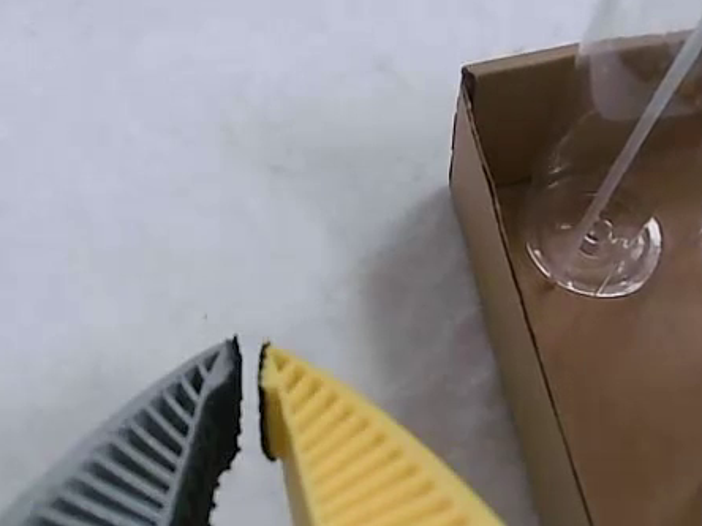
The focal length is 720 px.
Is it the case that the spot at (144,92) lies farther from the camera than the box wall at (501,311)?
=> Yes
Is it the case that the spot at (424,378) lies farther from the camera than the spot at (350,111)?
=> No
Is it the case that the spot at (475,163) lies farther from the camera than the spot at (422,24)?
=> No
From where this photo was taken, how far away is the spot at (465,465)? Use a full sentence.
=> Seen from the camera, the spot at (465,465) lies at a depth of 17.4 cm.
I want to know how far the spot at (579,198) is from the camera. Use a full sentence.
=> From where the picture was taken, the spot at (579,198) is about 18.8 cm away.
Estimate, in the real 3D scene, the distance from the spot at (579,198) to the box wall at (501,311). Use a full sentence.
=> Measured point to point, the spot at (579,198) and the box wall at (501,311) are 4.4 cm apart.
How far is the spot at (465,465) away from the spot at (350,111)? Use a full sentence.
=> A straight line from the spot at (465,465) to the spot at (350,111) would be 10.2 cm long.
